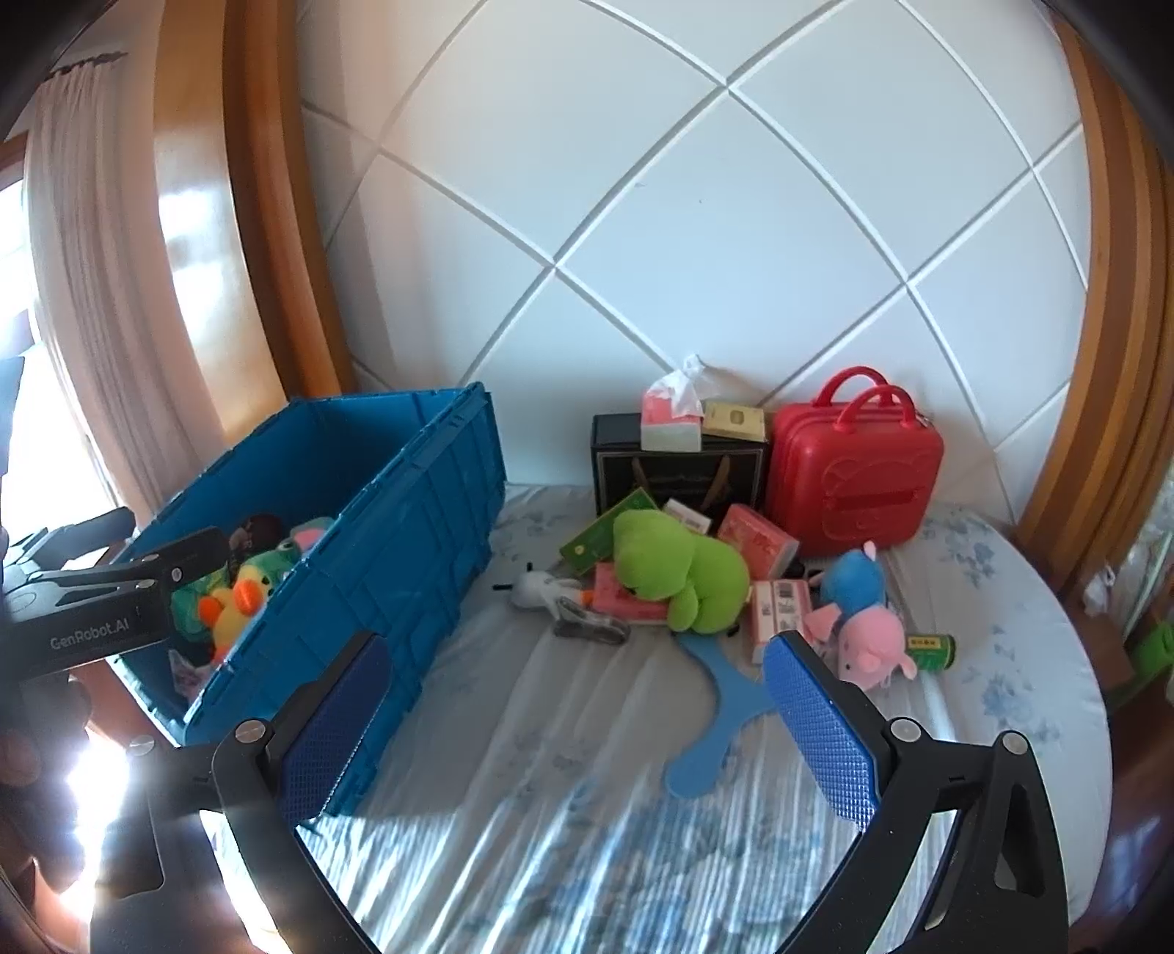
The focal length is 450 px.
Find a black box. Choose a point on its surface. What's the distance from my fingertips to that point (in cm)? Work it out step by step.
Where the fingertips would meet: at (582, 625), depth ≈ 12.9 cm
Black box: at (715, 478), depth ≈ 69.2 cm
Ahead = object depth - fingertip depth = 69.2 - 12.9 = 56.3 cm
Right of the fingertips ≈ 21.6 cm
Down from the fingertips ≈ -7.2 cm
Straight-line distance = sqrt(ahead^2 + right^2 + down^2) = sqrt(56.3^2 + 21.6^2 + (-7.2)^2) = 60.7 cm
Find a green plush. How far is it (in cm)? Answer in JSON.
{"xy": [662, 561], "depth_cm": 54.0}
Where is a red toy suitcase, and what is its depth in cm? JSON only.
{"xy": [853, 478], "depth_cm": 57.5}
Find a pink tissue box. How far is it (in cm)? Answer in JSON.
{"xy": [764, 544], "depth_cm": 62.6}
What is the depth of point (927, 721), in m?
0.41
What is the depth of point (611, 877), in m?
0.35
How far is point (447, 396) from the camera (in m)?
0.65
